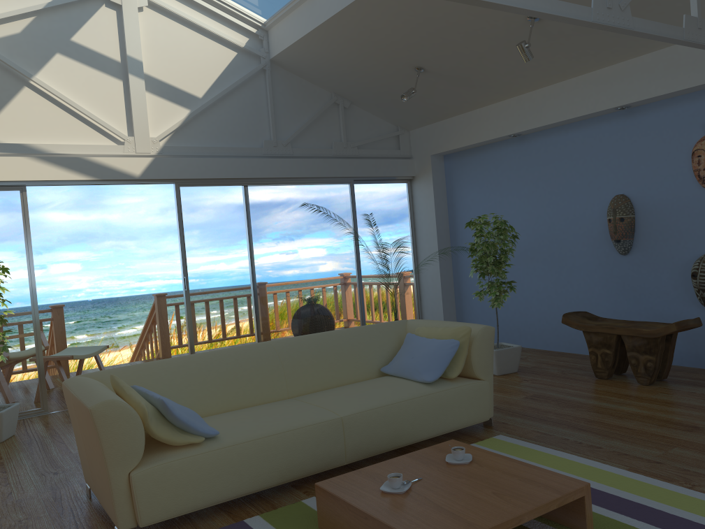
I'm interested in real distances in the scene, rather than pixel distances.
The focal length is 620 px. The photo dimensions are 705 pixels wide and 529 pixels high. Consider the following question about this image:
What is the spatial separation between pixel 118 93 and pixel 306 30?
72.7 inches

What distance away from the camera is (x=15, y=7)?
5.28 m

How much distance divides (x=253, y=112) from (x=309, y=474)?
4.32m

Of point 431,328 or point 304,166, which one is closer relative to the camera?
point 431,328

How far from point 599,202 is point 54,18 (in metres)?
5.13

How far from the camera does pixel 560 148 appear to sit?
5.95 metres

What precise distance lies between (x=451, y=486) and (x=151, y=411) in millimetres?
1396

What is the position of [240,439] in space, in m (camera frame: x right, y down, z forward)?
(-0.54, 0.84, 2.98)

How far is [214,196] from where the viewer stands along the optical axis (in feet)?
20.3

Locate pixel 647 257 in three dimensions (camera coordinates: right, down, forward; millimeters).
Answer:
(2525, -60, 5313)

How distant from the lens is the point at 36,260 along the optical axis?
11.2m

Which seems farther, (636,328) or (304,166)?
(304,166)

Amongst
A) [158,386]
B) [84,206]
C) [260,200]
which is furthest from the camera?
[84,206]

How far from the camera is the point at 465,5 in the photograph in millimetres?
4872

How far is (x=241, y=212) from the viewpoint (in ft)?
20.8

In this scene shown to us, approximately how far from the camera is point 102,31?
5.66m

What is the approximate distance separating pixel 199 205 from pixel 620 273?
13.1ft

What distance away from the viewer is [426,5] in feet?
16.4

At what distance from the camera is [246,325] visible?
20.8 ft

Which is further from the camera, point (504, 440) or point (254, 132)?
point (254, 132)

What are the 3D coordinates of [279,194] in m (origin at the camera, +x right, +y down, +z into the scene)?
(-0.78, -0.74, 6.57)

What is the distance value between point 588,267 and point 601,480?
3205mm

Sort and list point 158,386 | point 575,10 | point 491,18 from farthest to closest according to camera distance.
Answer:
point 491,18, point 158,386, point 575,10
